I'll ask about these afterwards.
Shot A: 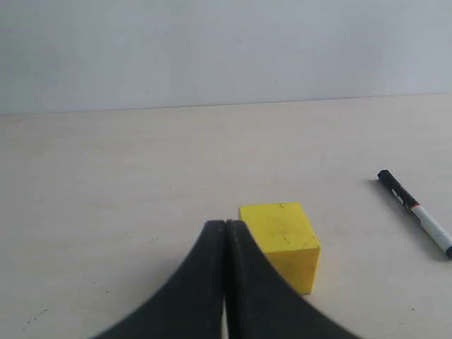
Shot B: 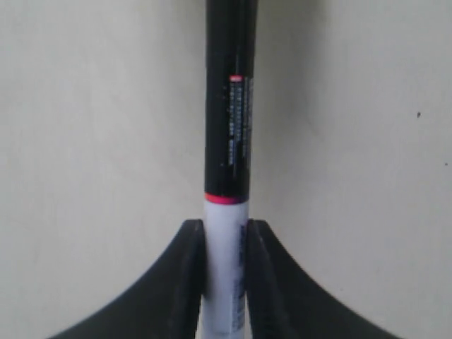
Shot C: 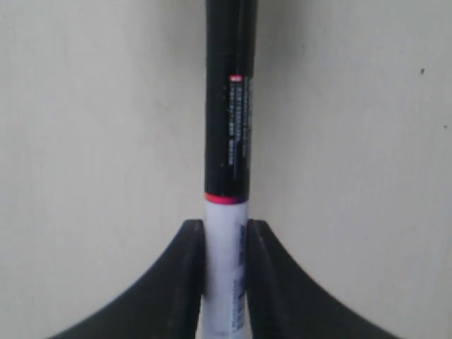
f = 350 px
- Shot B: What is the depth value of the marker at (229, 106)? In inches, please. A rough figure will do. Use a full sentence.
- The marker at (229, 106) sits 4 inches from the camera.
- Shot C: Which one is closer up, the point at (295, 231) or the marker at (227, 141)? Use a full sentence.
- Looking at the point at (295, 231) and the marker at (227, 141), the camera sits closer to the marker at (227, 141).
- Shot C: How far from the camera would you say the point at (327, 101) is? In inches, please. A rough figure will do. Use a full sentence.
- Measured from the camera, the point at (327, 101) is 5 inches away.
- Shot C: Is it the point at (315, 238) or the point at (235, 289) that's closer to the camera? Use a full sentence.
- Depth-wise, of the point at (315, 238) and the point at (235, 289), the nearer is the point at (235, 289).
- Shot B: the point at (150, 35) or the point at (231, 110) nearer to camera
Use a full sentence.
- Measured from the camera, the closer of the point at (150, 35) and the point at (231, 110) is the point at (231, 110).
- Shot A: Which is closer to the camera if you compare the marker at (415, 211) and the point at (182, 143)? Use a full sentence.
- Of the two, the marker at (415, 211) and the point at (182, 143), the one nearest the camera is the marker at (415, 211).
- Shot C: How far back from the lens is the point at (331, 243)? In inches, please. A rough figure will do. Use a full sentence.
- Looking through the camera, the point at (331, 243) is about 6 inches away.
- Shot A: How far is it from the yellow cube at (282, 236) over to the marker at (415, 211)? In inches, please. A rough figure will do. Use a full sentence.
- The direct distance between the yellow cube at (282, 236) and the marker at (415, 211) works out to 8 inches.
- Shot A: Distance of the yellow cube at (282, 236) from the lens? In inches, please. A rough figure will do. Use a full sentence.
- The estimated depth of the yellow cube at (282, 236) from the camera is 12 inches.
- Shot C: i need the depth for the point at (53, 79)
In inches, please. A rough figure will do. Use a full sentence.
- Along the camera's viewing axis, the point at (53, 79) is 6 inches out.
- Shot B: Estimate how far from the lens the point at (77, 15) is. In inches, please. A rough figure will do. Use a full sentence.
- Seen from the camera, the point at (77, 15) lies at a depth of 6 inches.
